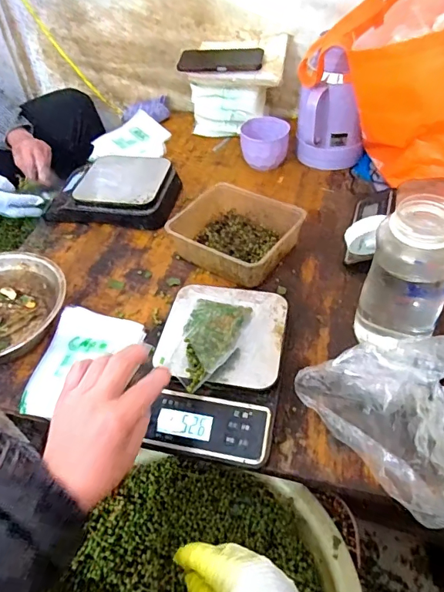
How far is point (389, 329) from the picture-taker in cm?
51.2

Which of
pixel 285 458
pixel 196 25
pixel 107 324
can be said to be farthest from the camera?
pixel 196 25

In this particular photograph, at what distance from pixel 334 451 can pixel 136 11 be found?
92.2 cm

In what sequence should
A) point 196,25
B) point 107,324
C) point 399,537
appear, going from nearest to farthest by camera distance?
point 107,324, point 399,537, point 196,25

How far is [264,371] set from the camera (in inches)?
19.35

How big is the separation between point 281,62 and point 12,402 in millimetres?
750

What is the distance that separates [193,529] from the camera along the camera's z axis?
1.762 ft

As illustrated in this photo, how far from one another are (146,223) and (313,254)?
0.281 metres

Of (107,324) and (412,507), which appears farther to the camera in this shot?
(107,324)

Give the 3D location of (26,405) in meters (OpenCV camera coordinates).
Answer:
(-0.234, 0.130, 0.526)

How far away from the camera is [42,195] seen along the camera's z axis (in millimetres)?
915

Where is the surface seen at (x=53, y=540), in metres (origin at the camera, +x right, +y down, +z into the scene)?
(-0.123, 0.179, 0.322)

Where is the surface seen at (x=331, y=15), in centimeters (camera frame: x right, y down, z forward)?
(20.3, -52.3, 81.9)

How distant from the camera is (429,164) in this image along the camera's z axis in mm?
675

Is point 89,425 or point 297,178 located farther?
point 297,178

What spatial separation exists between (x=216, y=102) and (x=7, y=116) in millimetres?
468

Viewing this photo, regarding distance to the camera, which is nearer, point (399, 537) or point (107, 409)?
point (107, 409)

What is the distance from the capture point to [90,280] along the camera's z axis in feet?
2.248

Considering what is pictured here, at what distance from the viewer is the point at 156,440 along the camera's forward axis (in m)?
0.480

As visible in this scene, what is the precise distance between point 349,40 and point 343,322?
43.9 cm

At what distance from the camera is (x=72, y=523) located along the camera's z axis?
33.4cm

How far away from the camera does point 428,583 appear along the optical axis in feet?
2.400

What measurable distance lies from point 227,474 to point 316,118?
593mm
